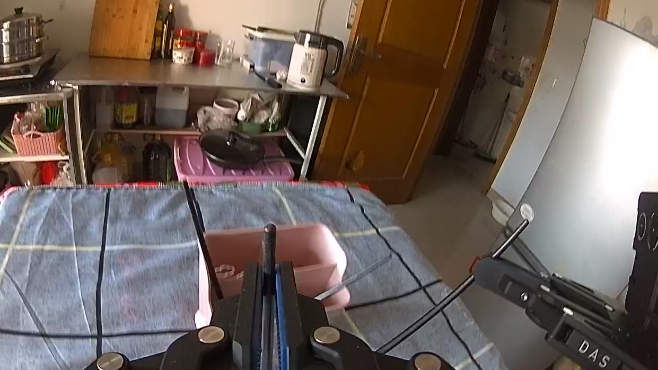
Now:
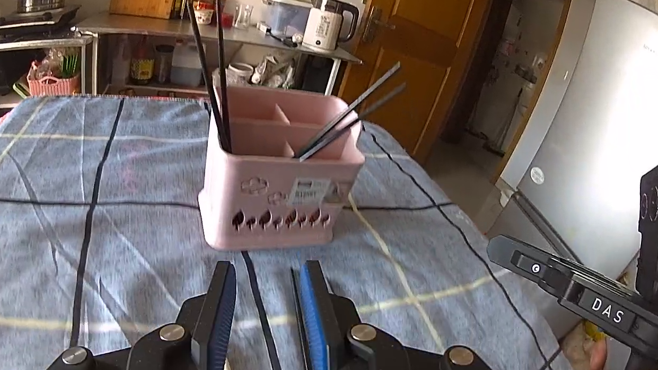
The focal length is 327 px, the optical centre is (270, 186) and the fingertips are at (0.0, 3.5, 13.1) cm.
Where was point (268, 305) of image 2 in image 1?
out of view
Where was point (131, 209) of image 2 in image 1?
[135, 341]
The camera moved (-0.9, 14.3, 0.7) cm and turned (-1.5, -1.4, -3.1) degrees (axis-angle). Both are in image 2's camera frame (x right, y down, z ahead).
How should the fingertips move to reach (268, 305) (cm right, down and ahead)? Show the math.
Same point in image 1: out of view, so can't triangulate
Estimated depth ≈ 28.4 cm
Right of the camera ≈ -0.2 cm
Down from the camera ≈ 10.8 cm
Offset = (right, down, depth) - fingertips = (-0.2, 10.8, 28.4) - (0.0, 3.5, 13.1) = (-0.2, 7.3, 15.3) cm
Between the fingers? no
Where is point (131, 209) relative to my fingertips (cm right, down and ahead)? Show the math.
Same point in image 1: (135, 341)
Lens distortion: too large to triangulate
Estimated depth ≈ 33.8 cm
Right of the camera ≈ -15.4 cm
Down from the camera ≈ 2.5 cm
Offset = (right, down, depth) - fingertips = (-15.4, 2.5, 33.8) - (0.0, 3.5, 13.1) = (-15.4, -1.0, 20.7) cm
Between the fingers? no
